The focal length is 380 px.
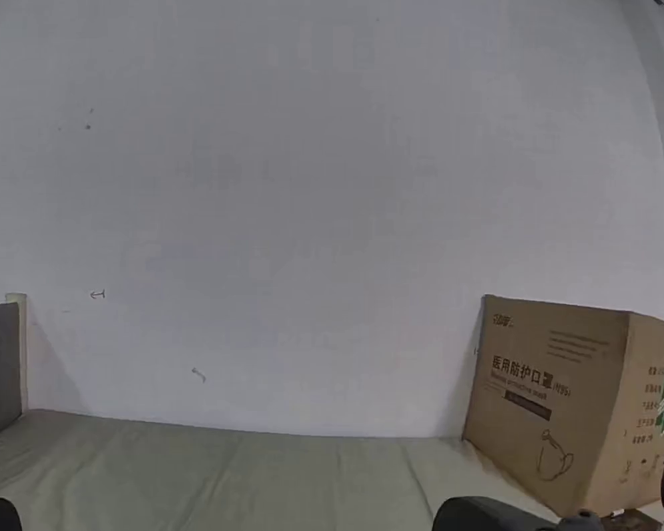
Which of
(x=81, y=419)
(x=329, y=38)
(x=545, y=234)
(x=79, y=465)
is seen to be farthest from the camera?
(x=545, y=234)

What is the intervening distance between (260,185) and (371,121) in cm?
42.7

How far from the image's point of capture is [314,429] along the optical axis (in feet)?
3.67

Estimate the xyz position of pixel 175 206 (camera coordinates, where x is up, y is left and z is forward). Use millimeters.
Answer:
(186, 451, 1048)

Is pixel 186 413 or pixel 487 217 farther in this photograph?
pixel 487 217

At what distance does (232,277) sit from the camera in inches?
42.49

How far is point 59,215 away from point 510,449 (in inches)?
60.87

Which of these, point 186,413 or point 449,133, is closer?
point 186,413

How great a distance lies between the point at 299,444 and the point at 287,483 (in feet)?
0.80

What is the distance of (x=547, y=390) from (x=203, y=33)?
148.1 cm

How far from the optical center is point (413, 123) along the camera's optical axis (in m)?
1.24

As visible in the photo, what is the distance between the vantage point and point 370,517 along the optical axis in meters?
0.67

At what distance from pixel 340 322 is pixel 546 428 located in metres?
0.68

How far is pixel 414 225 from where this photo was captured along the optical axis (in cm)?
122.3

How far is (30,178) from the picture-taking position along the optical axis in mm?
936

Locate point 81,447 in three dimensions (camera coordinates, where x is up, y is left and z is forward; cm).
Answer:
(-45.2, 61.4, 72.2)

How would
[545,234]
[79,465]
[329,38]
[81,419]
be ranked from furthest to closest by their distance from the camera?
[545,234], [329,38], [81,419], [79,465]

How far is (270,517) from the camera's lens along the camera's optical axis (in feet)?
2.02

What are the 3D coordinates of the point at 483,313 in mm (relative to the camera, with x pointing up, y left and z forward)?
(-149, -534, 1278)

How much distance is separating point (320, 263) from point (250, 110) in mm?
520

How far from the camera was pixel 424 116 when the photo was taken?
4.113 ft

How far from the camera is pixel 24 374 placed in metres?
0.88
